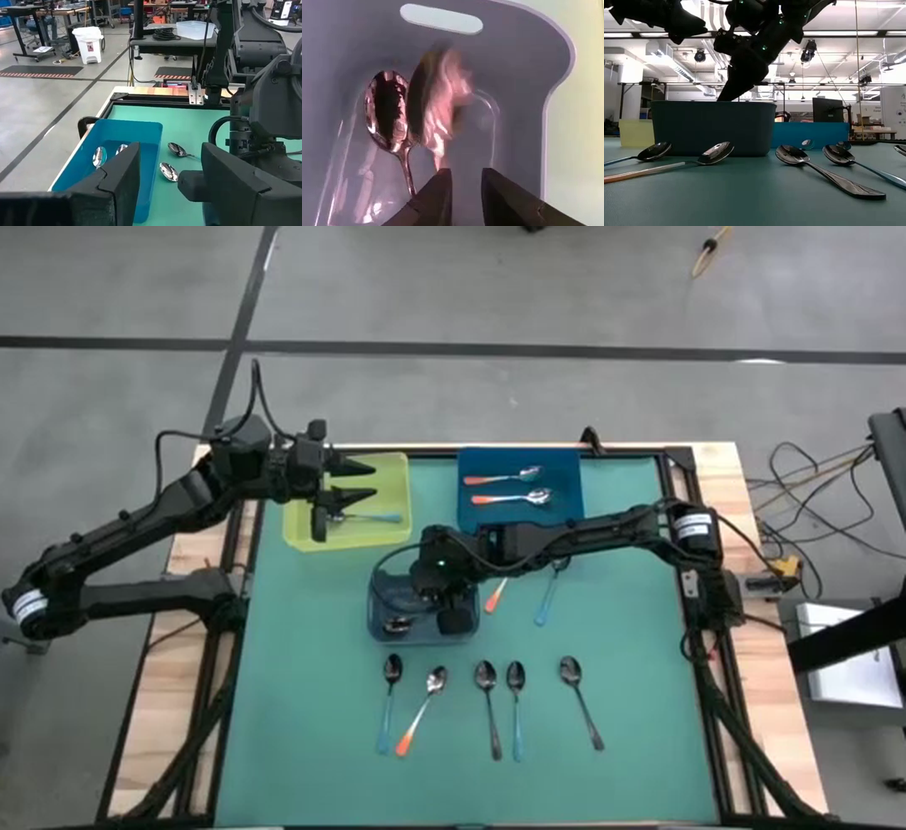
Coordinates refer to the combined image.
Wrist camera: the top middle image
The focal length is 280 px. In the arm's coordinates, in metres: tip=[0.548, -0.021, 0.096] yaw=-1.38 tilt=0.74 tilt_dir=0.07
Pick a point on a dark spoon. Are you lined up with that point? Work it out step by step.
Dark spoon: at (390, 119)
Going straight down, the gripper lands at: (447, 207)
Offset right in the image ≈ -0.040 m
Offset up in the image ≈ 0.052 m
Image right, in the arm's axes = (cos(yaw), sin(yaw)) = (cos(-1.38), sin(-1.38)) = (0.190, -0.982)
Image up, in the arm's axes = (-sin(yaw), cos(yaw)) = (0.982, 0.190)
Move = offset right * image right + offset up * image up = -0.040 * (0.190, -0.982) + 0.052 * (0.982, 0.190) = (0.043, 0.049) m
New position = tip + move = (0.548, -0.021) + (0.043, 0.049) = (0.591, 0.028) m
Distance to move = sqrt(0.043^2 + 0.049^2) = 0.065 m
Lined up (within 0.02 m)? 0.065 >= 0.02, so no
